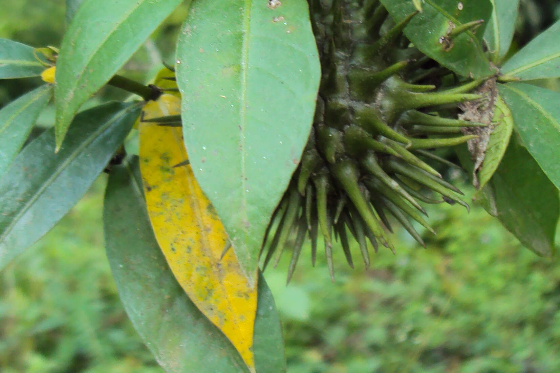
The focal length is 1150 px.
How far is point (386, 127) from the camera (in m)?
0.360
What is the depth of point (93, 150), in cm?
40.2
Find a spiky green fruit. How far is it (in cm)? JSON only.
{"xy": [369, 130], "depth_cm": 36.6}
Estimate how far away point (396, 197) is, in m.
0.373
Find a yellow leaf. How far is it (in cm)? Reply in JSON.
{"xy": [193, 230], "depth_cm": 38.2}
